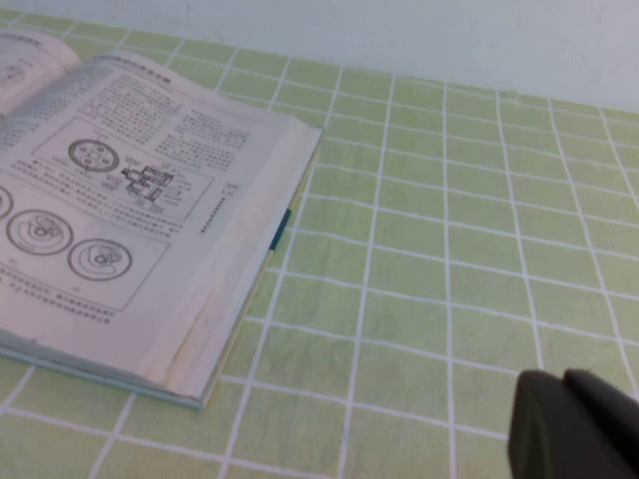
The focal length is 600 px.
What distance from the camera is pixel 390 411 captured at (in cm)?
28.0

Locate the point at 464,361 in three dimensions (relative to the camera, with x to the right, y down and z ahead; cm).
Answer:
(7.8, 5.8, 30.9)

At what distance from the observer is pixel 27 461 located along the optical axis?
23.6 centimetres

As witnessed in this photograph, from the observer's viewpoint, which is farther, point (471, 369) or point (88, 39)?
point (88, 39)

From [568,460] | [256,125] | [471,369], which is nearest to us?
[568,460]

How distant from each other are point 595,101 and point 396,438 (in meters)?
0.405

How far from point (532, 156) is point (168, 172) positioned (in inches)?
10.86

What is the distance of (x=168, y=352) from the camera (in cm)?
27.1

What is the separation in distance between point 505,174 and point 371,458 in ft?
0.839

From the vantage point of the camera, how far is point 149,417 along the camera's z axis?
0.842 feet

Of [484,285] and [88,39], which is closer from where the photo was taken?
[484,285]

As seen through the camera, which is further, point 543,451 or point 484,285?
point 484,285

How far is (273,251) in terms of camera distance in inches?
13.38

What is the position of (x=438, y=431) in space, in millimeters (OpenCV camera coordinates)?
(58, 84, 277)

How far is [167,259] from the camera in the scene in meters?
0.313

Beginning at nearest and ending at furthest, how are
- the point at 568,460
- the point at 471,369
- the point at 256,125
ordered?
the point at 568,460 < the point at 471,369 < the point at 256,125

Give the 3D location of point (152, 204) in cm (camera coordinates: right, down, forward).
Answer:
(-9.1, -2.5, 34.1)

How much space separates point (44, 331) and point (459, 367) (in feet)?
0.649

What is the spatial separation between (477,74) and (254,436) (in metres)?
0.394

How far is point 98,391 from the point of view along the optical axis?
0.856 feet

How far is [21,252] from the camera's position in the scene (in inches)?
11.55

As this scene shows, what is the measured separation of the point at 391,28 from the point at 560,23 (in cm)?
13.5

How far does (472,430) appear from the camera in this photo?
281mm
